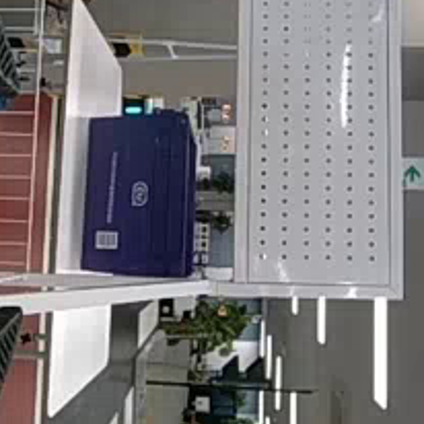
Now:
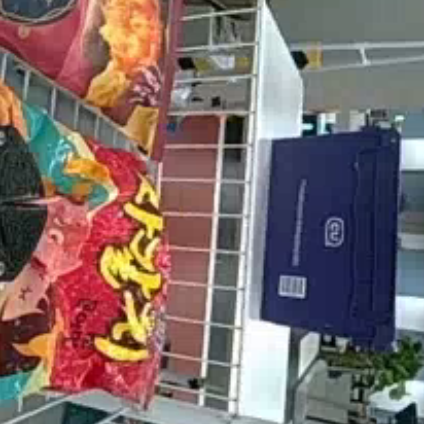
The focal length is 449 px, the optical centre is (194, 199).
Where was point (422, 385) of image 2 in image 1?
[249, 344]
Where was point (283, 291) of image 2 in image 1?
[99, 244]
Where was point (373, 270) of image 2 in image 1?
[168, 222]
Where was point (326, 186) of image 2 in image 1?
[133, 157]
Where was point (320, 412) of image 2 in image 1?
[160, 375]
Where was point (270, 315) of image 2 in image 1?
[89, 265]
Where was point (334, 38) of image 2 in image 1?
[150, 32]
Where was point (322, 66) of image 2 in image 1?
[144, 56]
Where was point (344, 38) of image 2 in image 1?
[158, 33]
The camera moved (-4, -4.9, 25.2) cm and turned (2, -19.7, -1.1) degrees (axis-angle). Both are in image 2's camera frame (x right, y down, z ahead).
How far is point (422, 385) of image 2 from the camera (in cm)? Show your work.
Match in image 1: (249, 344)
Lens distortion: small
Corrected for the turn = (249, 344) rotated by (-2, 19.7, 1.1) degrees = (418, 382)
Disparity in x = 418 - 422 = -4 px, too small to triangulate
Depth by eye ≈ 840.4 cm
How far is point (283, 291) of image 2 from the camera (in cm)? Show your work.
Match in image 1: (99, 244)
Lens distortion: small
Corrected for the turn = (99, 244) rotated by (-2, 19.7, 1.1) degrees = (254, 259)
Disparity in y = 259 - 291 = -32 px
Pixels from centre = 259 - 199 = 60 px
Depth = (focal length · move down - pixels from centre · move ahead) / disparity = (449 · (-4.9) - 60 · 25.2) / (-32) = (-2200.1 - 1512) / (-32) = -3712.1 / (-32) = 116.0 cm
